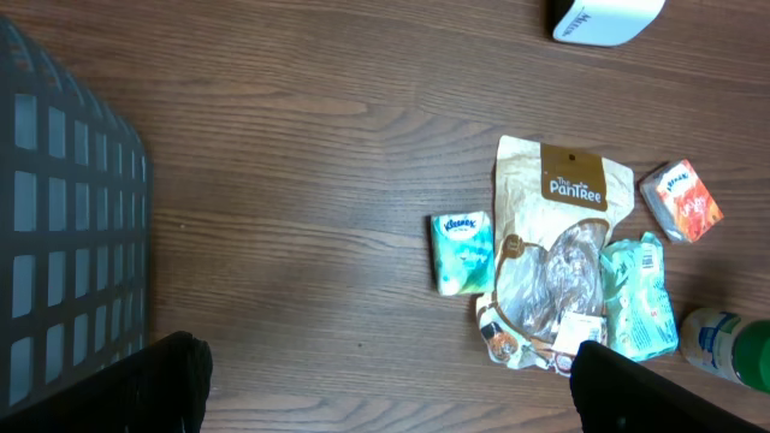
<question>If someone meant to list the white barcode scanner and the green-lidded jar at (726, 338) from left to right but mistakenly went right to left, which would they name first, the green-lidded jar or the white barcode scanner?</question>
<answer>the green-lidded jar</answer>
<question>A tray lid slides in from the camera's right side. Which is hidden last: the green-lidded jar or the white barcode scanner?</question>
<answer>the white barcode scanner</answer>
<question>Nudging the teal packet at (643, 337) so it sits nearer the image's vertical centre line means moving it which way, right or left?</question>
<answer>left</answer>
<question>The teal packet at (643, 337) lands on which side, right or left, if the image is flipped top-to-bottom?</question>
<answer>right</answer>
<question>Suppose the image is mirrored top-to-bottom; is the green-lidded jar then positioned lower in it than the white barcode scanner?</question>
<answer>no</answer>
